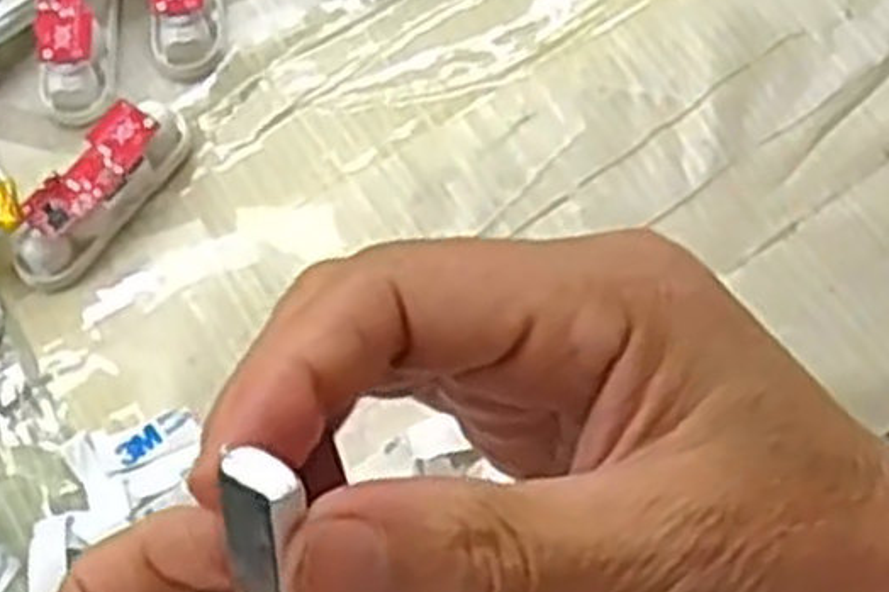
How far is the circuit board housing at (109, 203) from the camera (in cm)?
37.0
